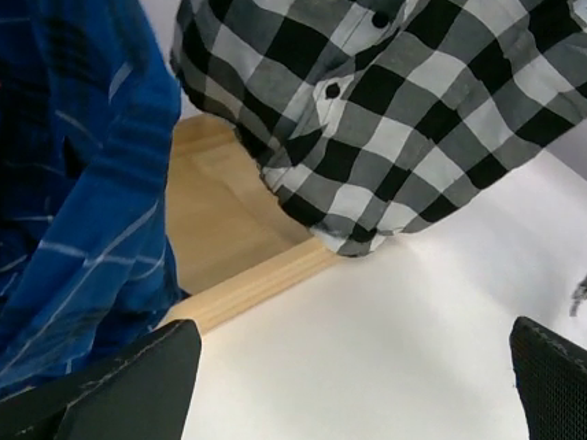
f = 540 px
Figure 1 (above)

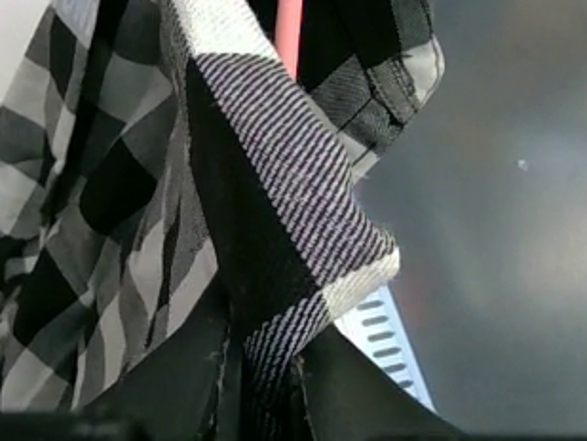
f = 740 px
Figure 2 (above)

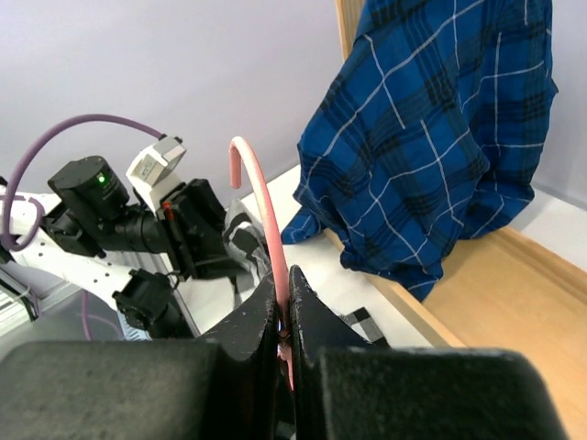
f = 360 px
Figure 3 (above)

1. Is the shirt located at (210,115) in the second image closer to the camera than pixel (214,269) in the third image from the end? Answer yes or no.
Yes
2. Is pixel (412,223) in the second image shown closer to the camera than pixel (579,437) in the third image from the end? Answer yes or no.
No
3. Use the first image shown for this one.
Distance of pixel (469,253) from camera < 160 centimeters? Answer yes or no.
Yes
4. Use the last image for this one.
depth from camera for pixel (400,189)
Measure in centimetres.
50.0 centimeters
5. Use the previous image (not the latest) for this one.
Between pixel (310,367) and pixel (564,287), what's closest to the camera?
Pixel (310,367)
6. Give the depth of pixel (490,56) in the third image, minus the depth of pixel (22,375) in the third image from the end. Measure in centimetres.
17.6 centimeters
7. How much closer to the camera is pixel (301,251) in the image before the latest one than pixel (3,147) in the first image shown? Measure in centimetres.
34.8 centimeters
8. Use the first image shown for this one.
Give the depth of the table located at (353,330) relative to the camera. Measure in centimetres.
55.6 centimeters
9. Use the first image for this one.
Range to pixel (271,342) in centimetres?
53.6 centimeters
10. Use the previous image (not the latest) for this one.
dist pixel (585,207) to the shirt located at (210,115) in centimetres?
51.8 centimeters
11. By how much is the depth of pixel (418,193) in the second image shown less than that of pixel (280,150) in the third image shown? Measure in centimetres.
44.5 centimeters
